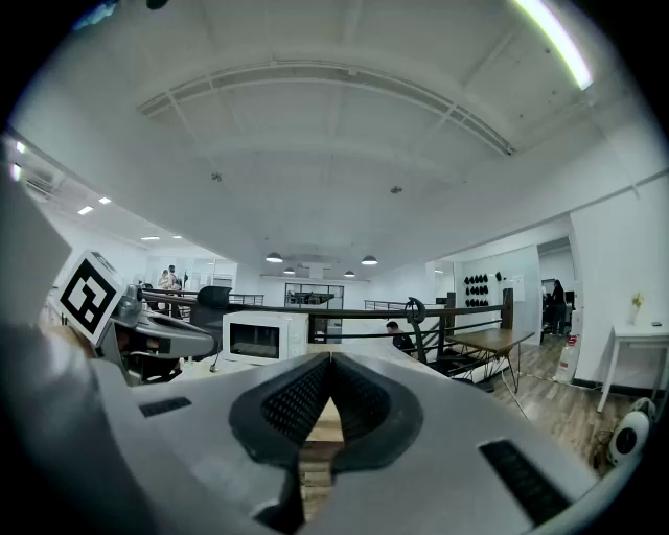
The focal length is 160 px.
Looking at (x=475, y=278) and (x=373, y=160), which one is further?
(x=475, y=278)

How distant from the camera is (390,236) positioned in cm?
489.3

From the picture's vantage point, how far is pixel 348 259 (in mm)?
6830

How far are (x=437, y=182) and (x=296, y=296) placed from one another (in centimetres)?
699.6

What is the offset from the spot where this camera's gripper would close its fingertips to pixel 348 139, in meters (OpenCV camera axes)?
(0.227, -2.203, 1.947)

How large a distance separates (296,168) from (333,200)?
1.167 m

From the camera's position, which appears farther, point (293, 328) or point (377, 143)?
point (377, 143)

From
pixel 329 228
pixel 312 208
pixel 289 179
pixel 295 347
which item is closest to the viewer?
pixel 295 347

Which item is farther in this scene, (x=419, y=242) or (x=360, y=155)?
(x=419, y=242)

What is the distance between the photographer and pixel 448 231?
3.004 metres

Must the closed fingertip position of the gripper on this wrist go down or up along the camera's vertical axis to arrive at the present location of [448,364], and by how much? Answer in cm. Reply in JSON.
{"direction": "down", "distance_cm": 75.3}

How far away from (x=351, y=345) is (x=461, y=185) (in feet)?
12.415

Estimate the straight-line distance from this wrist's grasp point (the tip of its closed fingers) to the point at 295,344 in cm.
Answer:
69.2

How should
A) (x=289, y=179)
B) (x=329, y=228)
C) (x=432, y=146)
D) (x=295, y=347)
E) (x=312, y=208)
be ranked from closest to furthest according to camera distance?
1. (x=295, y=347)
2. (x=432, y=146)
3. (x=289, y=179)
4. (x=312, y=208)
5. (x=329, y=228)

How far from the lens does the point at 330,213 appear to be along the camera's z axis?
156.64 inches

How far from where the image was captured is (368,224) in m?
4.354

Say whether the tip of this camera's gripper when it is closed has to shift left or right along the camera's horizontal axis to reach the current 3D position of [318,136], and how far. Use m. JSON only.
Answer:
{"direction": "left", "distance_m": 0.251}

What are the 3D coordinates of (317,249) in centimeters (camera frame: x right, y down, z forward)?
(-67.0, -97.5, 596.3)

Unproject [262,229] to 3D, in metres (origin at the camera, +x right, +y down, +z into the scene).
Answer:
(-2.164, -1.369, 4.424)

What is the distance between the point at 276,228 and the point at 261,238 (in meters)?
0.786

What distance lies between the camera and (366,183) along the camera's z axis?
2971 millimetres

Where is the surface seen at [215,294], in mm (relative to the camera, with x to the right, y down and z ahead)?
(-875, 143, 1001)

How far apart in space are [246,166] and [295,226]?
225.5 cm

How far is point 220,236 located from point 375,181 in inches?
156.83

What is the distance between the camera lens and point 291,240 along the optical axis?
527.4 centimetres

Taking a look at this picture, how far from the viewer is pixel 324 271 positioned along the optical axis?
292.73 inches

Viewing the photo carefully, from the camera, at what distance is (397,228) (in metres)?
4.464
